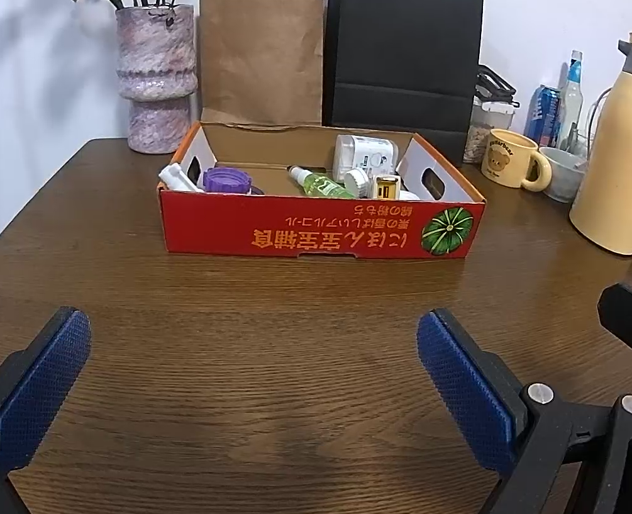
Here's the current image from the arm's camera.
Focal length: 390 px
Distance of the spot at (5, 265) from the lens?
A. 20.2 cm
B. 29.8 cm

B. 29.8 cm

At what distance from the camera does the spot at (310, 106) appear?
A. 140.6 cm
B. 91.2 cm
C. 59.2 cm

C. 59.2 cm

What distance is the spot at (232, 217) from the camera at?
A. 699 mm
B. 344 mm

B. 344 mm

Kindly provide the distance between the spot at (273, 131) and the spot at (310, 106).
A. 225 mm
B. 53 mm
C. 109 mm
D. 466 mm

C. 109 mm

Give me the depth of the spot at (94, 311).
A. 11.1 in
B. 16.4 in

A. 11.1 in

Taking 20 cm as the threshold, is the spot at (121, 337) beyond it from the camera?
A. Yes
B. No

A. Yes

